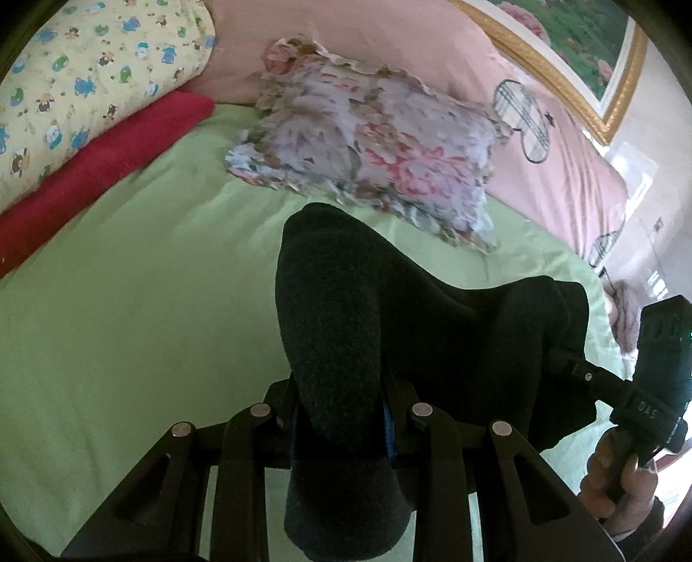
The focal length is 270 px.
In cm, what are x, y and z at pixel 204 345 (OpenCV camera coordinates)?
(-10.6, 4.3, 18.8)

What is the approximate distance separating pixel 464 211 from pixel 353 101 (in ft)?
0.831

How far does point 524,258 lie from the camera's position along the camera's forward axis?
18.10 inches

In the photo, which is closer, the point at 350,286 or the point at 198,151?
the point at 350,286

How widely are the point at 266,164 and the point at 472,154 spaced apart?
333 mm

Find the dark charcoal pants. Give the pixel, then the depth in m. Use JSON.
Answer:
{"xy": [346, 311], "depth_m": 0.100}

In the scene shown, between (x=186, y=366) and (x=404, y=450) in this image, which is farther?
(x=186, y=366)

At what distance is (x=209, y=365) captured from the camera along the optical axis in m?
0.181

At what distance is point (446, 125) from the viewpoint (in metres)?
0.342

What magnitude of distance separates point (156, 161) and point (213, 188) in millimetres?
124

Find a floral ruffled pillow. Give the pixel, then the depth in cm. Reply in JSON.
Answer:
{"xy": [372, 143], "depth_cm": 34.2}

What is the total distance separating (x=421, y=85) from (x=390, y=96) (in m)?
0.059

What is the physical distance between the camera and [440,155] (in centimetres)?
35.7

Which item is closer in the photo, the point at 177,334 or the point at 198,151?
the point at 177,334

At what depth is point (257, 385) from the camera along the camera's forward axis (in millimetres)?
186

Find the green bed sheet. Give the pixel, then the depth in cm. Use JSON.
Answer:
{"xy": [129, 311], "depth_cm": 17.1}

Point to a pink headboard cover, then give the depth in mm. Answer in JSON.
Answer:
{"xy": [540, 130], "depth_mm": 391}

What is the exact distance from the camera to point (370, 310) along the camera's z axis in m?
0.108

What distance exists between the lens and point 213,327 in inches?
7.84

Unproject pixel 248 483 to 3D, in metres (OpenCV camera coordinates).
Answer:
(-0.024, 0.050, 0.053)

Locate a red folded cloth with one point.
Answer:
[99, 169]

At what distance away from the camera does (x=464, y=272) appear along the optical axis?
373 millimetres
